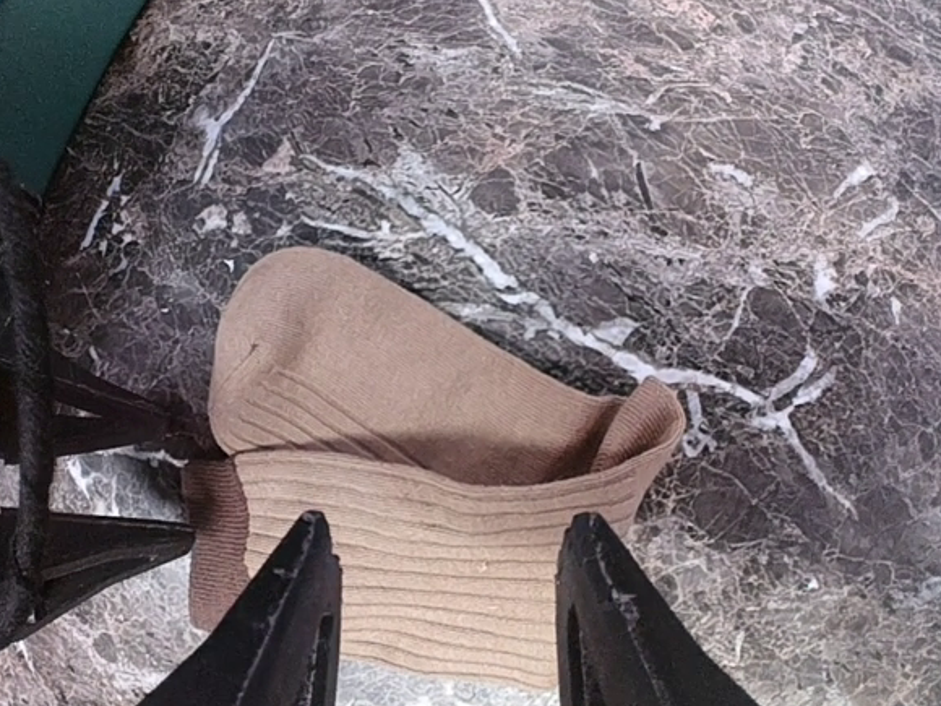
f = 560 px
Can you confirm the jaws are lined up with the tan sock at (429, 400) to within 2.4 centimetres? no
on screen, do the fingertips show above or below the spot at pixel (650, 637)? above
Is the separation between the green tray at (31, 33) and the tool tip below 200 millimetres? no
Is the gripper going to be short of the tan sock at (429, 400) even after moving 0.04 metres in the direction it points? yes
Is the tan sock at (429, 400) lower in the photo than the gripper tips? no
